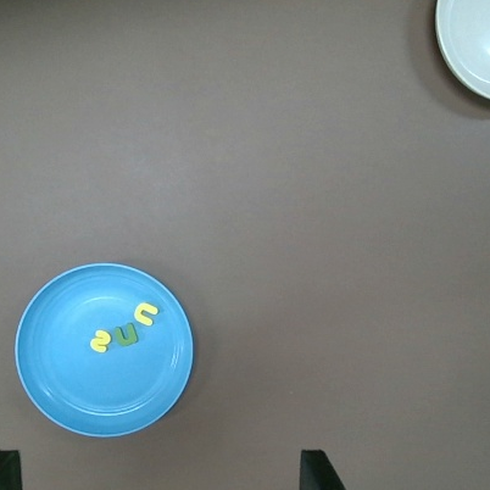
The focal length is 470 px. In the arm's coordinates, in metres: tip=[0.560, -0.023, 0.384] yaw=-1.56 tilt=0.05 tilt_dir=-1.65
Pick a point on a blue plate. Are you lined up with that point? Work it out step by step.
Blue plate: pixel (104, 372)
Going straight down, the gripper lands at: (167, 304)
Gap right in the picture ≈ -0.075 m
Gap up in the picture ≈ -0.078 m
Picture right, in the arm's axes = (cos(yaw), sin(yaw)) = (cos(-1.56), sin(-1.56)) = (0.011, -1.000)
Picture up, in the arm's axes = (-sin(yaw), cos(yaw)) = (1.000, 0.011)
Move = gap right × picture right + gap up × picture up = -0.075 × (0.011, -1.000) + (-0.078) × (1.000, 0.011) = (-0.079, 0.074) m
Target = tip + move = (0.560, -0.023) + (-0.079, 0.074) = (0.481, 0.051) m
Distance to move = √((-0.079)² + 0.074²) = 0.108 m
Lined up (within 0.02 m)? 0.108 ≥ 0.02, so no
